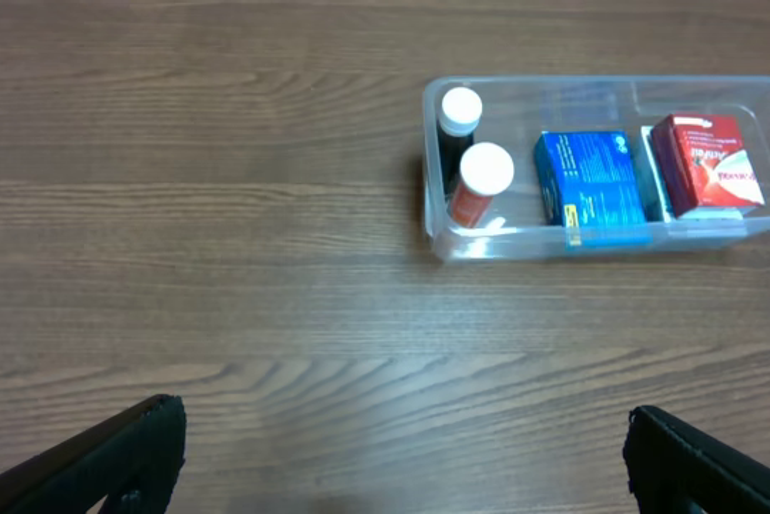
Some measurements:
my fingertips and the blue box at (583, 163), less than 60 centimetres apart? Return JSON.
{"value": true}
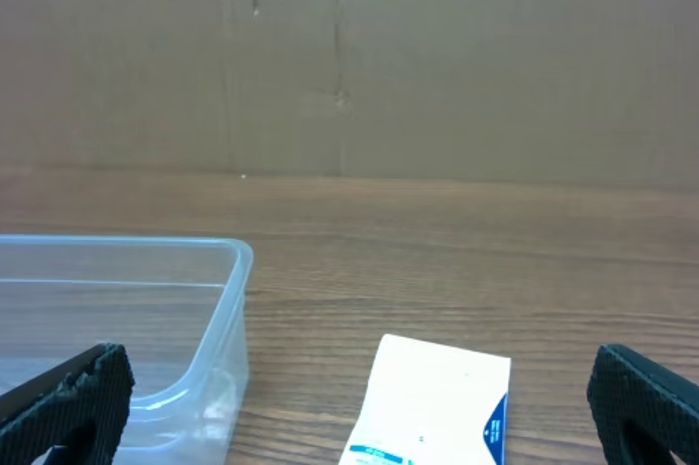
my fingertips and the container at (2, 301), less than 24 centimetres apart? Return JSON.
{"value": false}
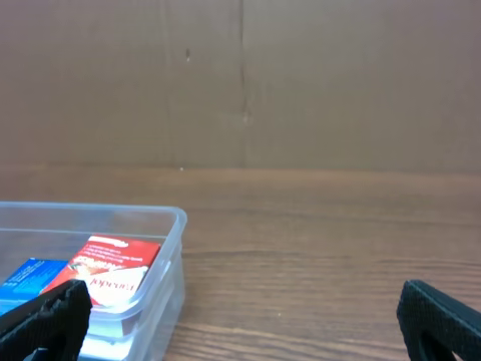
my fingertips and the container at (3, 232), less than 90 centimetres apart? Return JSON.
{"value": true}
